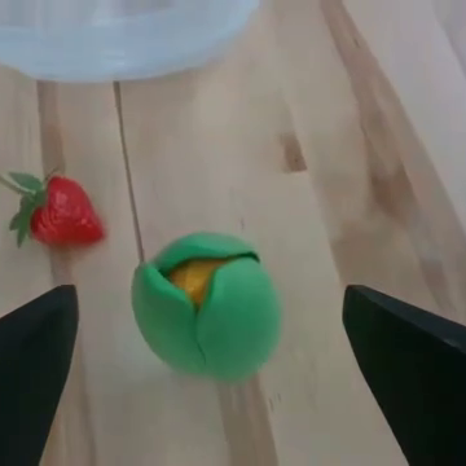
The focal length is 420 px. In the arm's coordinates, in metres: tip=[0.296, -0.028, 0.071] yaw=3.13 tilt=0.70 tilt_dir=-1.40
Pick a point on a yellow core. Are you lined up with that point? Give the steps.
Yellow core: pixel (189, 277)
Spot straight below the gripper: (223, 303)
Error right in the picture ≈ -0.008 m
Error up in the picture ≈ 0.006 m
Picture right, in the arm's axes = (cos(yaw), sin(yaw)) = (cos(3.13), sin(3.13)) = (-1.000, 0.012)
Picture up, in the arm's axes = (-sin(yaw), cos(yaw)) = (-0.012, -1.000)
Move = error right * picture right + error up * picture up = -0.008 * (-1.000, 0.012) + 0.006 * (-0.012, -1.000) = (0.008, -0.006) m
Target = tip + move = (0.296, -0.028) + (0.008, -0.006) = (0.304, -0.034) m
Length of the move = sqrt(0.008^2 + (-0.006)^2) = 0.010 m
Lined up (within 0.02 m)? 0.010 < 0.02, so yes
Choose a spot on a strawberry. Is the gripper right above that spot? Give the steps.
Strawberry: pixel (57, 219)
Spot straight below the gripper: (223, 303)
Error right in the picture ≈ -0.073 m
Error up in the picture ≈ 0.045 m
Picture right, in the arm's axes = (cos(yaw), sin(yaw)) = (cos(3.13), sin(3.13)) = (-1.000, 0.012)
Picture up, in the arm's axes = (-sin(yaw), cos(yaw)) = (-0.012, -1.000)
Move = error right * picture right + error up * picture up = -0.073 * (-1.000, 0.012) + 0.045 * (-0.012, -1.000) = (0.072, -0.046) m
Target = tip + move = (0.296, -0.028) + (0.072, -0.046) = (0.368, -0.074) m
Length of the move = sqrt(0.072^2 + (-0.046)^2) = 0.085 m
Lined up (within 0.02 m)? 0.085 >= 0.02, so no
